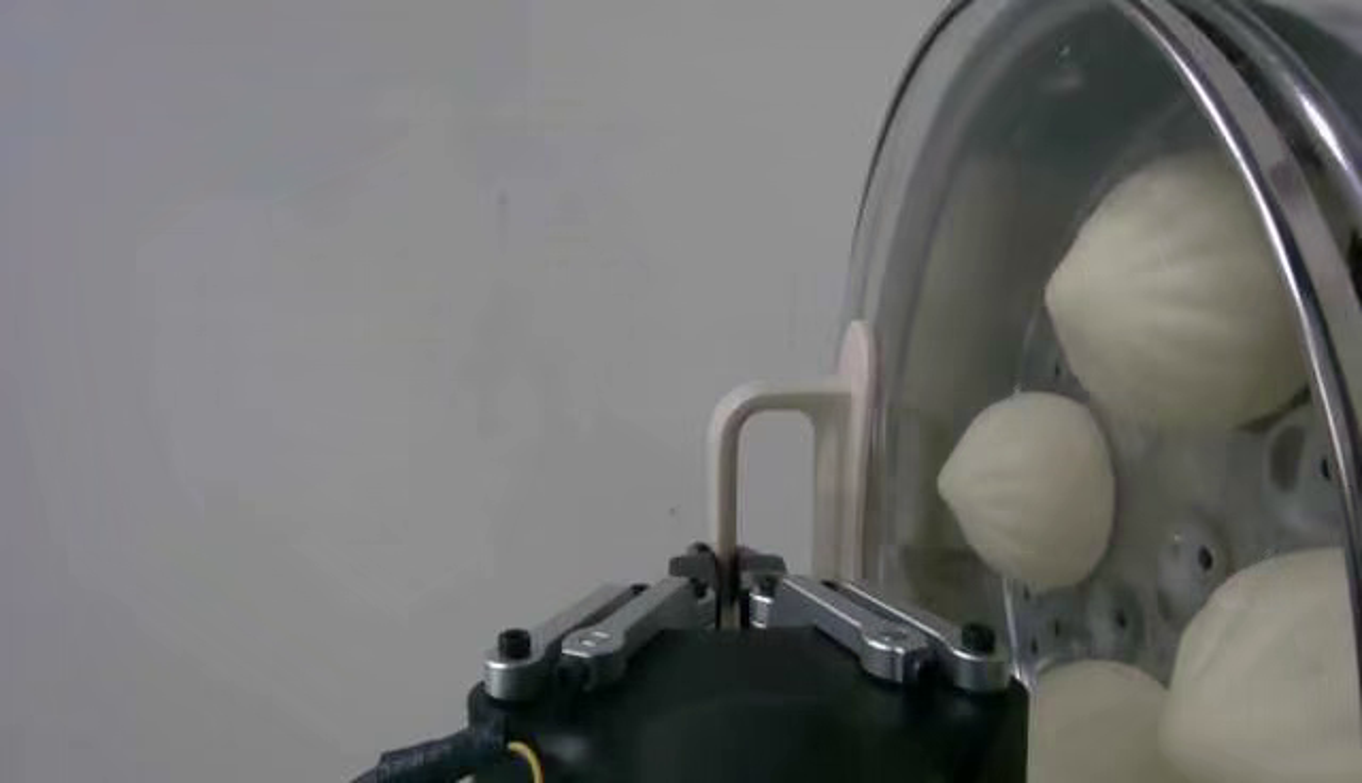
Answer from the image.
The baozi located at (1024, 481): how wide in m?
0.064 m
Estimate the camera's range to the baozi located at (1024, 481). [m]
0.262 m
